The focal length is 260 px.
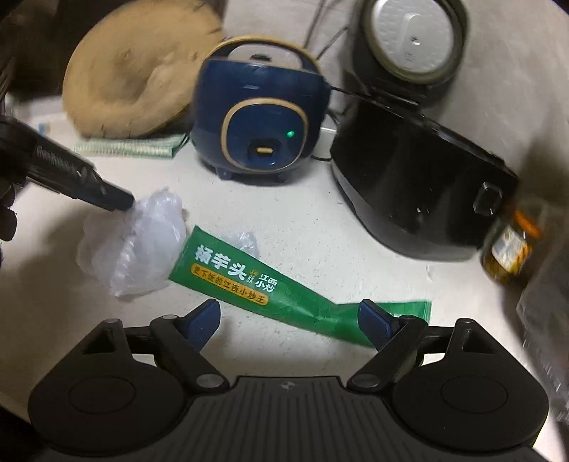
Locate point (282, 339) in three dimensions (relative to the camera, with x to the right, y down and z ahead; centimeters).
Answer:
(-0.5, 7.9, 20.0)

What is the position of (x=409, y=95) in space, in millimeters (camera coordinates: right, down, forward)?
(248, -295, 441)

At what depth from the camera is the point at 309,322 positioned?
0.209 metres

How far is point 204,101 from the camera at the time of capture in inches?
12.39

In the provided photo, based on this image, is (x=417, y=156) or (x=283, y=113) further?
(x=283, y=113)

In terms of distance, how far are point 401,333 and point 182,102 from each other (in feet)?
1.603

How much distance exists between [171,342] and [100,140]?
53.6 cm

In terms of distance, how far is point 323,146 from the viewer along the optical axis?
0.542 m

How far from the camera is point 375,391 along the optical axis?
2.09 inches

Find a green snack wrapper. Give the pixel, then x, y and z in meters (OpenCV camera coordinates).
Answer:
[281,288], at (-0.005, 0.039, 0.212)

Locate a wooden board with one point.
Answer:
(138, 71)

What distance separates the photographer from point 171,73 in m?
0.382

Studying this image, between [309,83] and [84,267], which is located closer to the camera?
[84,267]

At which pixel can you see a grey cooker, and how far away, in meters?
(409, 43), 0.368 meters

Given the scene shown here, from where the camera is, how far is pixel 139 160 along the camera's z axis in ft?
1.292

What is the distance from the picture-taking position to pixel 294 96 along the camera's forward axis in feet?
0.999

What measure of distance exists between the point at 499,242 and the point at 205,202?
44.6cm

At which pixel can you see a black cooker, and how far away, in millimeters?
(420, 181), 270 millimeters

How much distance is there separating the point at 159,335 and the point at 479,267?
45.6 centimetres

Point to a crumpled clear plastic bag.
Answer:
(133, 245)

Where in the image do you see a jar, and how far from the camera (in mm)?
(512,248), 298 mm

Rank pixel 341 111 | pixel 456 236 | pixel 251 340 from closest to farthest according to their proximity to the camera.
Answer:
pixel 251 340, pixel 456 236, pixel 341 111

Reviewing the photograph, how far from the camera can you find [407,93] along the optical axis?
0.439m
